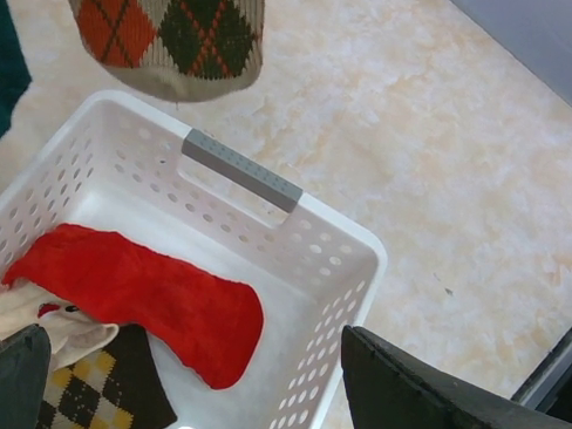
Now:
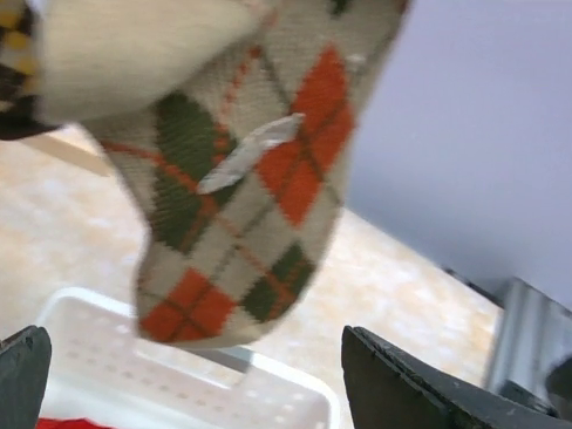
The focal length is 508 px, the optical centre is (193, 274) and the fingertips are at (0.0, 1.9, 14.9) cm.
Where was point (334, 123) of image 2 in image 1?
out of view
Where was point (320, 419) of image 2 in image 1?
[364, 277]
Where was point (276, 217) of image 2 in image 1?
out of view
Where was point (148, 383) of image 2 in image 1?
[191, 210]
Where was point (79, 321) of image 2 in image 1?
[121, 131]
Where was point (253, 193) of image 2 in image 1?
out of view
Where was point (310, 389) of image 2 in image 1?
[362, 243]
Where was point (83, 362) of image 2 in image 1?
[127, 177]
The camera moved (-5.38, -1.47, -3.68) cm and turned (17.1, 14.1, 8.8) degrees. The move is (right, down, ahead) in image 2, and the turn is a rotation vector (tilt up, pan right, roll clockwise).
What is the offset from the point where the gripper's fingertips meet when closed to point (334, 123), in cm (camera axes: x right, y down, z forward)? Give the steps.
Match in image 1: out of view, so can't triangulate
Depth by eye: about 13.3 cm
Right of the camera = (x - centre x) * depth / focal length = (334 - 193) * 13.3 / 508 = 3.7 cm
Down from the camera = (y - centre y) * depth / focal length = (123 - 274) * 13.3 / 508 = -4.0 cm
Offset = (right, down, depth) - fingertips = (3.7, -4.0, 13.3) - (0.0, 1.9, 14.9) = (3.7, -5.9, -1.6) cm
Between the fingers? no
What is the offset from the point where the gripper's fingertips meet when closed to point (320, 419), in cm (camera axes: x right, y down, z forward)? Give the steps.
Match in image 1: (364, 277)
Lens distortion: small
Corrected for the turn = (364, 277) rotated by (-17.1, -14.1, -8.8) degrees = (247, 412)
Parallax in x = 247 - 320 = -73 px
Pixels from centre = 247 - 193 = 54 px
Depth = (focal length * move right - pixels from centre * move ahead) / parallax = (508 * (-5.38) - 54 * (-3.68)) / (-73) = (-2733.04 - (-198.72)) / (-73) = -2534.32 / (-73) = 34.7 cm
Right of the camera = (x - centre x) * depth / focal length = (320 - 193) * 34.7 / 508 = 8.7 cm
Down from the camera = (y - centre y) * depth / focal length = (419 - 274) * 34.7 / 508 = 9.9 cm
Offset = (right, down, depth) - fingertips = (8.7, 9.9, 34.7) - (0.0, 1.9, 14.9) = (8.7, 8.0, 19.8) cm
Between the fingers? no
